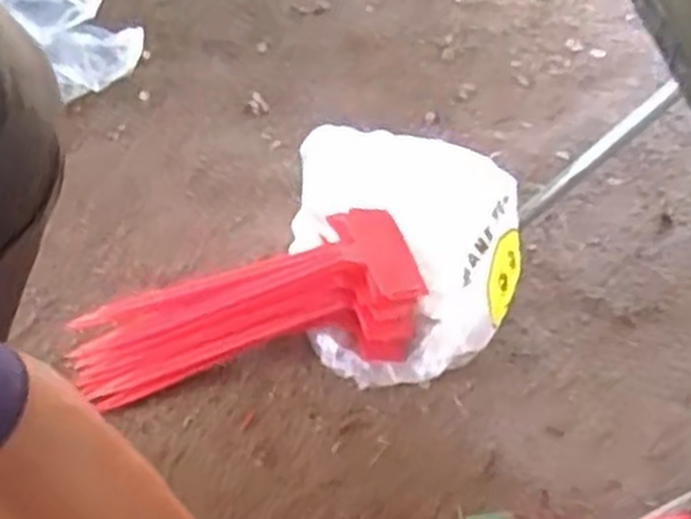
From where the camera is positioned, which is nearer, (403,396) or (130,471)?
(130,471)

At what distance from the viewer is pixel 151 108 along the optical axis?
41.36 inches

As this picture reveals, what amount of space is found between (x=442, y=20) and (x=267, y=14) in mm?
235

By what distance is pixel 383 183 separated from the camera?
0.852 meters

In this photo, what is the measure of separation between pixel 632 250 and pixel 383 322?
31.4cm

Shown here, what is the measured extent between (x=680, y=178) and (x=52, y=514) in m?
0.903

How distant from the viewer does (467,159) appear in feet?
2.812

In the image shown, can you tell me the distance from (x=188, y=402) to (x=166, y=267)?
0.512ft

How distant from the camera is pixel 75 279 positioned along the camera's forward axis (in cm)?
84.8

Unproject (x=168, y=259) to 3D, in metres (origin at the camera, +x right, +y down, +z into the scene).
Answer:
(-0.177, 0.000, 0.890)

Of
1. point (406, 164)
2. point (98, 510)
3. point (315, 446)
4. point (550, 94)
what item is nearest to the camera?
point (98, 510)

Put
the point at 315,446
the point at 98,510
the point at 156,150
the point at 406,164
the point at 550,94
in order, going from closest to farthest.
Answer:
the point at 98,510, the point at 315,446, the point at 406,164, the point at 156,150, the point at 550,94

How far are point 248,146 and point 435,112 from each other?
0.243m

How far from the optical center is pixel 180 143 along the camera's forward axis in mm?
1031

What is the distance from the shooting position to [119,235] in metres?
0.889

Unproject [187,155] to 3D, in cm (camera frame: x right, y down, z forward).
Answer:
(-17.9, -11.7, 101.2)

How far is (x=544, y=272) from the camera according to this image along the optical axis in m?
0.956

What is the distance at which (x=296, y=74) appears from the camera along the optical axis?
3.769 feet

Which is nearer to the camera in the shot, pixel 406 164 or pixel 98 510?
pixel 98 510

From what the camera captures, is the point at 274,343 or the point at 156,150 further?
the point at 156,150

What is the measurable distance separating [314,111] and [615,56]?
16.79 inches

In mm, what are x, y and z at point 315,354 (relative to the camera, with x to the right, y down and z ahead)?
(-29, 88, 829)

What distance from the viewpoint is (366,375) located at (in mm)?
818
